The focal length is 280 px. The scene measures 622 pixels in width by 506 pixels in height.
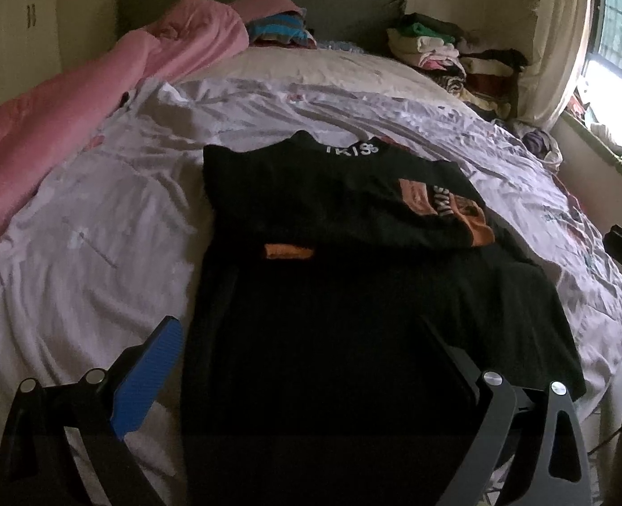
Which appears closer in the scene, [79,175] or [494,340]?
[494,340]

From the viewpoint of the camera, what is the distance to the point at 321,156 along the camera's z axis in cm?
35.2

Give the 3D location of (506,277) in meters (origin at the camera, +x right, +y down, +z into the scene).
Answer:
(0.219, 0.029, 0.251)

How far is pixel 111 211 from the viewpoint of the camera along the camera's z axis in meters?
0.260

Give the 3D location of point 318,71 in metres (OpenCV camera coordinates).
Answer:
(0.040, -0.671, 0.868)

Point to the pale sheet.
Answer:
(92, 237)

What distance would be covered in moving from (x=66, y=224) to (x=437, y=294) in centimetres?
41.5

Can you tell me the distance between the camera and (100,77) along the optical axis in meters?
0.379

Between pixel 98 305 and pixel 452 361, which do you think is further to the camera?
pixel 98 305

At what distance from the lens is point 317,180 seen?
1.028 ft

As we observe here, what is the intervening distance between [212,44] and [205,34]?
0.058m

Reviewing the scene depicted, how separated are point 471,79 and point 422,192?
1703 mm

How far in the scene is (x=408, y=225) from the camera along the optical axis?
28.5cm

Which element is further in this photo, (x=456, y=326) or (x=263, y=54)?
(x=263, y=54)

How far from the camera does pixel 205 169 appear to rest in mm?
285

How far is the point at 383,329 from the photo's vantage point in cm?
20.3

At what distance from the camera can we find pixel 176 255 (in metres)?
0.235
